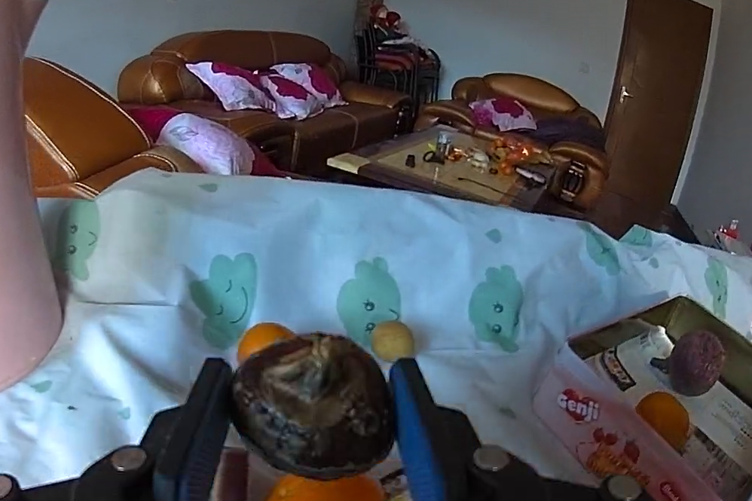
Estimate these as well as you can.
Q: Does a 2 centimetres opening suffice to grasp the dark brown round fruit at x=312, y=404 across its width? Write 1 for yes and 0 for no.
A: 0
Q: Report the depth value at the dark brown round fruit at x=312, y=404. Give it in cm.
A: About 10.1 centimetres.
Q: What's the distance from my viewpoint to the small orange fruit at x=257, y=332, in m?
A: I'd say 0.240 metres.
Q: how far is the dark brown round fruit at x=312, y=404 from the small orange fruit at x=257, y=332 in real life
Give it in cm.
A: 14.2 centimetres or so.
